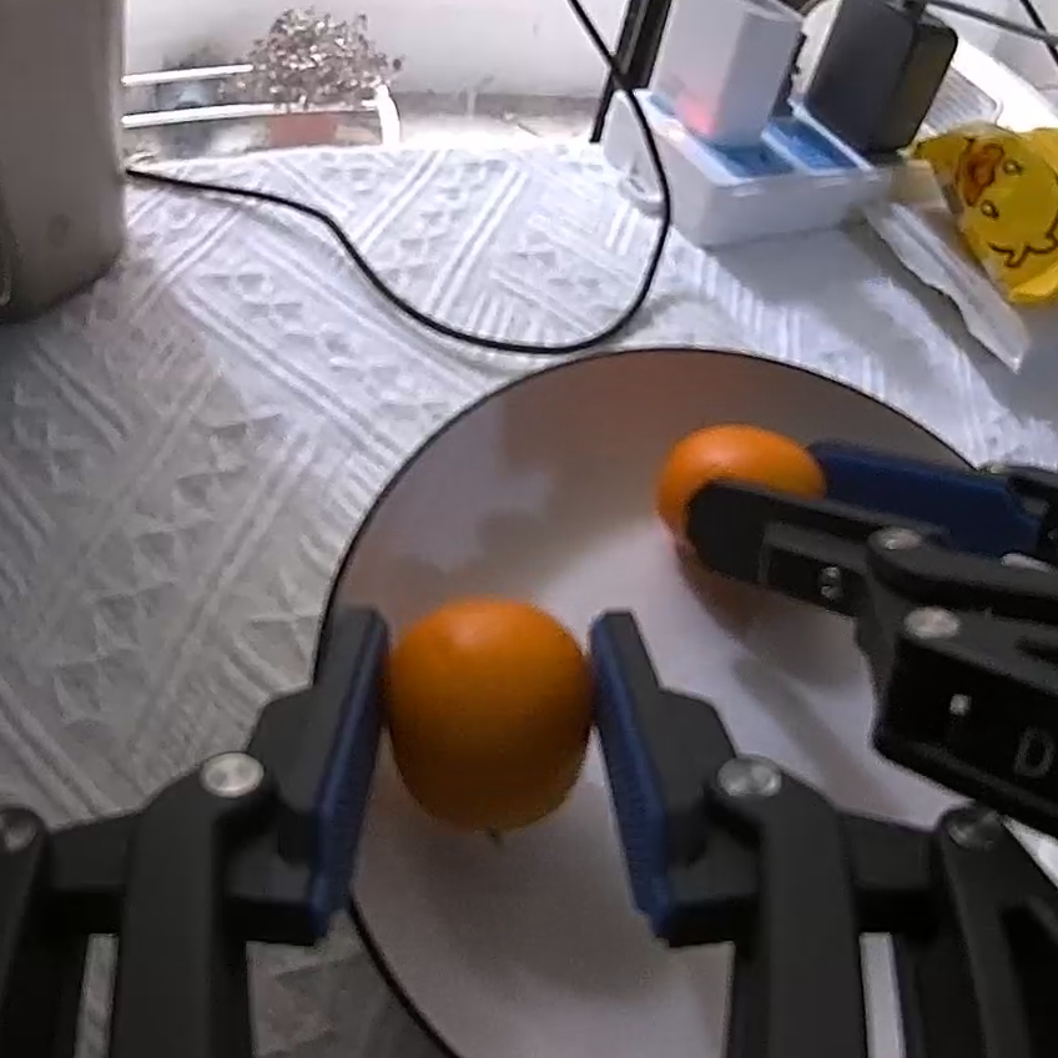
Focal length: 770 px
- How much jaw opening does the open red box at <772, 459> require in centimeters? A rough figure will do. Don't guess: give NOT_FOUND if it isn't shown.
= NOT_FOUND
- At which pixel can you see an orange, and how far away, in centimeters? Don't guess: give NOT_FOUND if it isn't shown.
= <485, 713>, 9 cm
